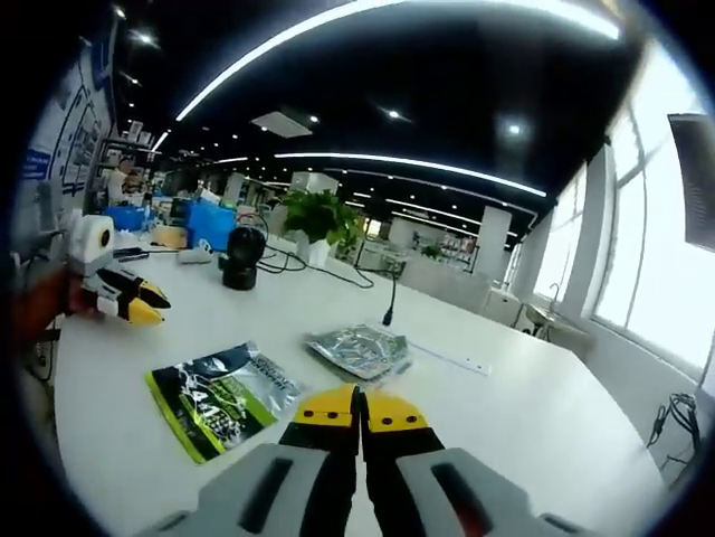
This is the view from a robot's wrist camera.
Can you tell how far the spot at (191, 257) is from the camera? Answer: approx. 1.6 ft
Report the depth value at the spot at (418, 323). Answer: approx. 2.0 ft
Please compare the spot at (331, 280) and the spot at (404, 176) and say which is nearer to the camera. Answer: the spot at (331, 280)
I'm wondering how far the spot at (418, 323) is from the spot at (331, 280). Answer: approx. 1.1 ft
